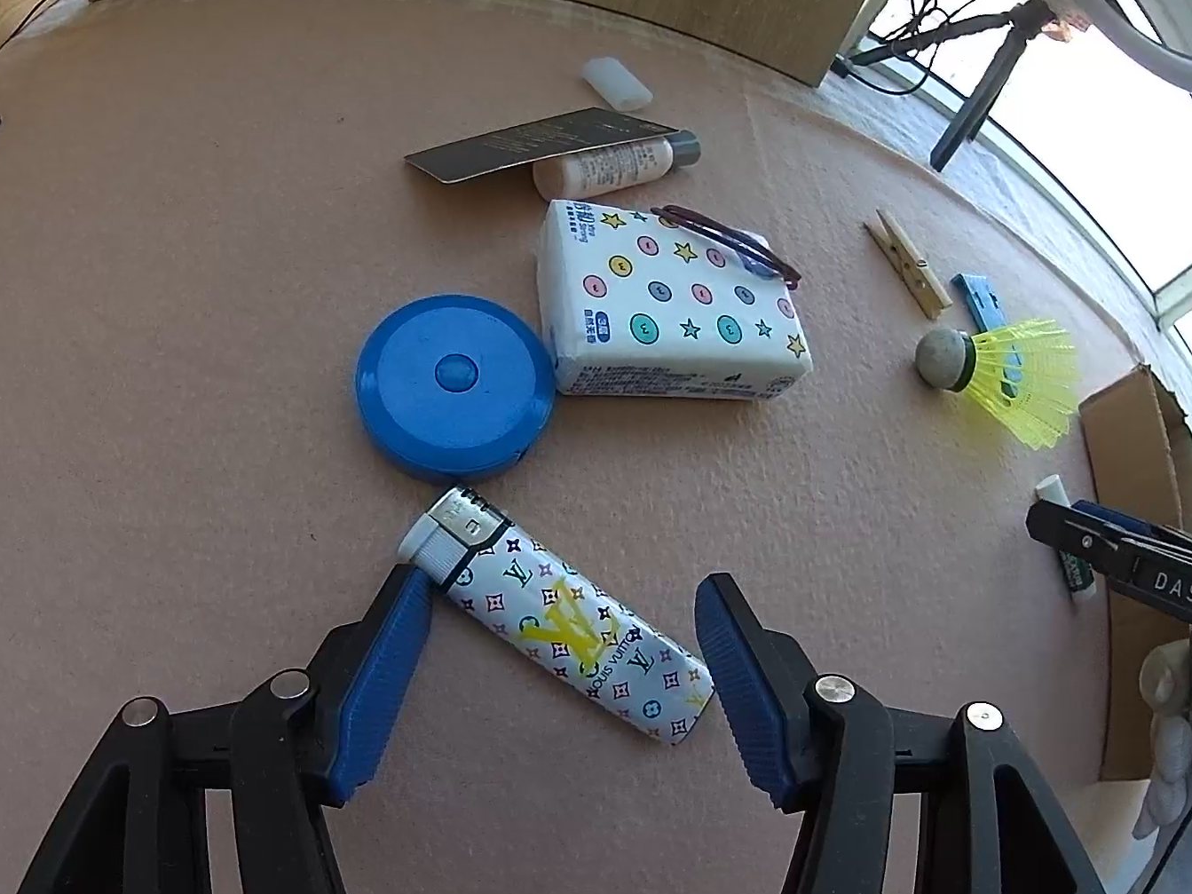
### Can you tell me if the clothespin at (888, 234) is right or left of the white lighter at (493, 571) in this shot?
right

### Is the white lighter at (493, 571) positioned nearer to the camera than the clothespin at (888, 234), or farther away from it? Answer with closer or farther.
closer

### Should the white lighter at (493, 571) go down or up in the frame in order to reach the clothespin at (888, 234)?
up

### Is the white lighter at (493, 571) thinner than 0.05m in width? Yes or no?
yes

